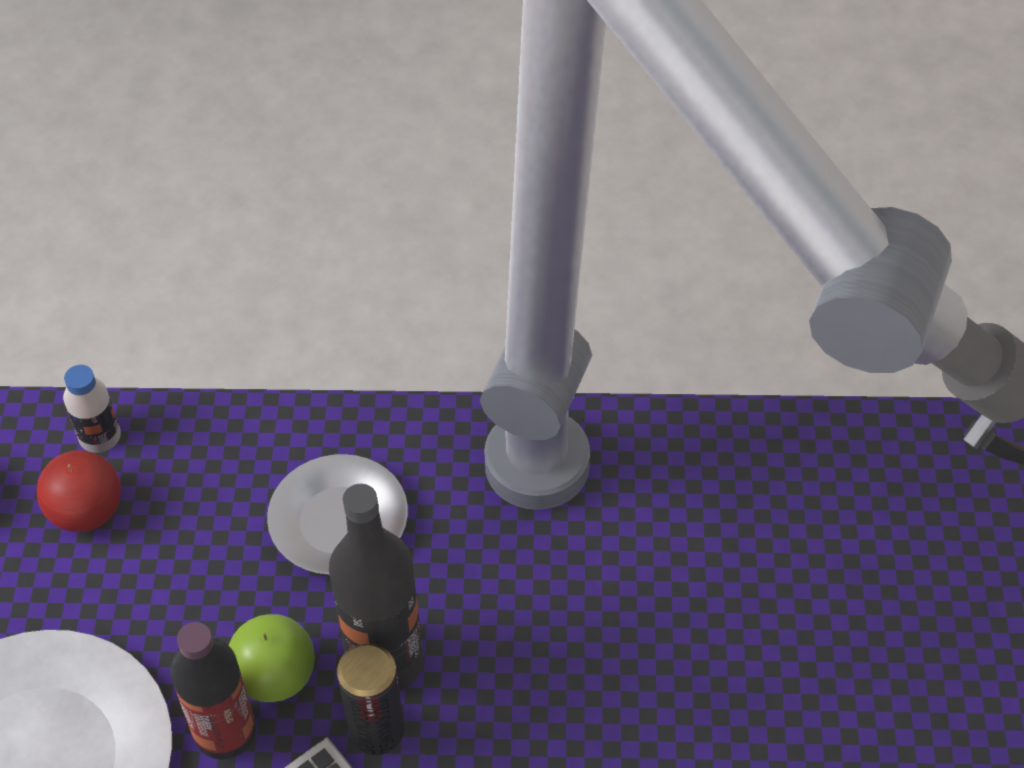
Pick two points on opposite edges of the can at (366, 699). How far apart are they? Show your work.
True size ≈ 5.1 cm
Endpoints: (344, 704), (399, 693)
Apparent size = √((399 − 344)² + (704 − 693)²) = 56 px
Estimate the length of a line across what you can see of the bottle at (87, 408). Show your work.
True size ≈ 4.4 cm
Endpoints: (69, 415), (110, 401)
Apparent size = √((110 − 69)² + (415 − 401)²) = 43 px
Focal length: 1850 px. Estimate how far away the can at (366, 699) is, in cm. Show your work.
Distance = focal length × true size / apparent size = 1850 × 5.1 / 56 = 168.5 cm
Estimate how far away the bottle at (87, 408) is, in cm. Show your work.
Distance = focal length × true size / apparent size = 1850 × 4.4 / 43 = 189.3 cm
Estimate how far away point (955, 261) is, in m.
3.179
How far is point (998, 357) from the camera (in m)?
1.441
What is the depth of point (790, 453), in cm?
195.8
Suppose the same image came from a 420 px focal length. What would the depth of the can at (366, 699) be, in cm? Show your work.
Distance = focal length × true size / apparent size = 420 × 5.1 / 56 = 38.2 cm
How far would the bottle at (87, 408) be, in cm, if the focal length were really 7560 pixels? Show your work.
Distance = focal length × true size / apparent size = 7560 × 4.4 / 43 = 773.6 cm
